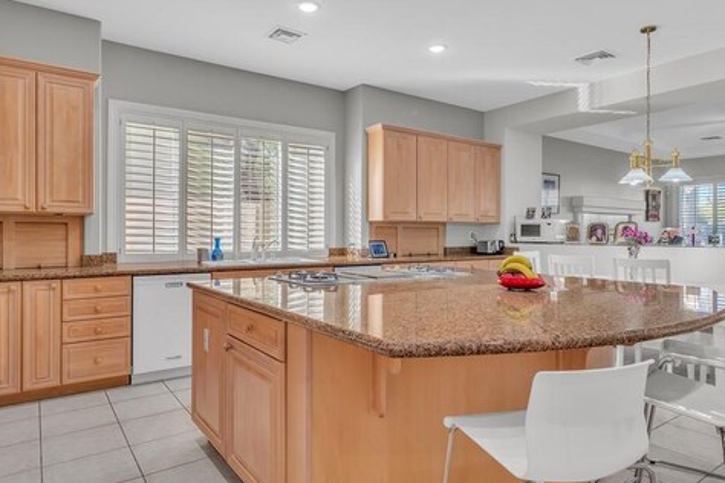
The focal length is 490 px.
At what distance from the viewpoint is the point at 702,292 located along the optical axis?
2.27m

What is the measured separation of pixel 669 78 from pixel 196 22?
4190 mm

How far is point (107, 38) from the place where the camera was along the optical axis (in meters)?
4.03

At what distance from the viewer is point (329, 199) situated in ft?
17.8

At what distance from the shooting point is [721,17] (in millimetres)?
3571

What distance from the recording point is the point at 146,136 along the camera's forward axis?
425 cm

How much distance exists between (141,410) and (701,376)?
11.6 feet

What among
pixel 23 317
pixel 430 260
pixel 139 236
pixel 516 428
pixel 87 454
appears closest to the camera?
pixel 516 428

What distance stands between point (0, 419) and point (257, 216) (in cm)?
259

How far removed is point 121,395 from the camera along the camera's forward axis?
3.43 metres

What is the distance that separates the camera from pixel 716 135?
7.62 m

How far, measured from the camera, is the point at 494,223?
6.36 m

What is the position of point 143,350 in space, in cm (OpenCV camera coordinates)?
(-162, 81, 362)

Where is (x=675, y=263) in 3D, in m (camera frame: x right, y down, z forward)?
(2.98, 0.21, 4.63)

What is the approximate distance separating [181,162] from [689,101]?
496 centimetres

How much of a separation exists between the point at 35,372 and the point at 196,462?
5.18 ft

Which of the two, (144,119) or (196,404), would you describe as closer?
(196,404)

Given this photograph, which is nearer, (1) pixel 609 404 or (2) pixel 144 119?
(1) pixel 609 404

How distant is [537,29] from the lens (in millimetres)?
3845

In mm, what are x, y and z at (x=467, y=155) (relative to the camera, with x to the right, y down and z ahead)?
(1279, -1053, 5940)

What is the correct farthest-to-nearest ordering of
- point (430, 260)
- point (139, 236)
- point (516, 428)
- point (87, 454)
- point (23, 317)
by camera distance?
point (430, 260), point (139, 236), point (23, 317), point (87, 454), point (516, 428)

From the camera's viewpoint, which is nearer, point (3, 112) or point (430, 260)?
point (3, 112)

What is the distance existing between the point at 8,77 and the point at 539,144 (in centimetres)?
580
